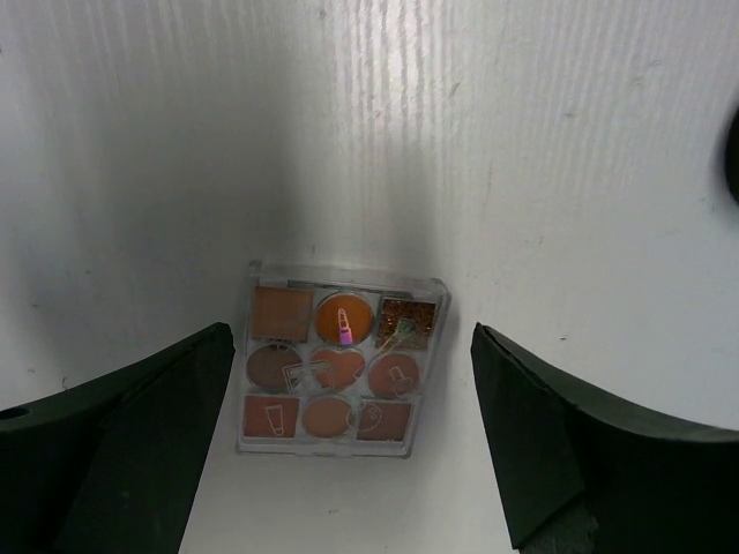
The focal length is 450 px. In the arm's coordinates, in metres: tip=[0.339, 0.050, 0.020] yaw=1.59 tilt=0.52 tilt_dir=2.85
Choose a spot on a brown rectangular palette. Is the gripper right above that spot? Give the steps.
Brown rectangular palette: pixel (340, 341)
Going straight down, the gripper lands at: (349, 329)
Offset right in the image: about -0.003 m
Offset up in the image: about -0.004 m
Image right, in the arm's axes = (cos(yaw), sin(yaw)) = (cos(1.59), sin(1.59)) = (-0.019, 1.000)
Image up, in the arm's axes = (-sin(yaw), cos(yaw)) = (-1.000, -0.019)
Move = offset right * image right + offset up * image up = -0.003 * (-0.019, 1.000) + (-0.004) * (-1.000, -0.019) = (0.004, -0.003) m
Goal = tip + move = (0.339, 0.050) + (0.004, -0.003) = (0.343, 0.047) m
Length of the move = sqrt(0.004^2 + (-0.003)^2) = 0.005 m
Lined up (within 0.02 m)? 0.005 < 0.02, so yes
